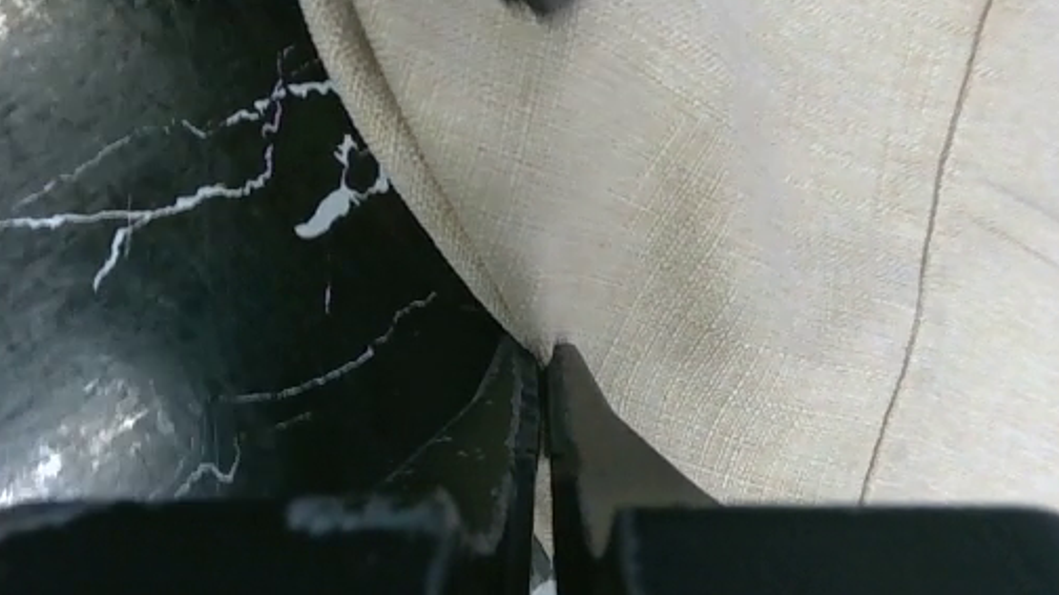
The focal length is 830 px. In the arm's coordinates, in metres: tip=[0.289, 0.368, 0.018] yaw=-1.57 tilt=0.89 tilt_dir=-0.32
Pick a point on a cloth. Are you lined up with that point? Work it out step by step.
Cloth: at (826, 148)
Going straight down, the gripper lands at: (537, 357)
Gap right in the image ~ 0.063 m
Gap up in the image ~ 0.040 m
Image right, in the arm's axes = (cos(yaw), sin(yaw)) = (cos(-1.57), sin(-1.57)) = (0.001, -1.000)
Image up, in the arm's axes = (-sin(yaw), cos(yaw)) = (1.000, 0.001)
Move = gap right * image right + gap up * image up = 0.063 * (0.001, -1.000) + 0.040 * (1.000, 0.001) = (0.040, -0.063) m
Target = tip + move = (0.289, 0.368) + (0.040, -0.063) = (0.329, 0.305) m
Length of the move = sqrt(0.040**2 + (-0.063)**2) = 0.075 m
Lined up (within 0.02 m)? 0.075 >= 0.02, so no
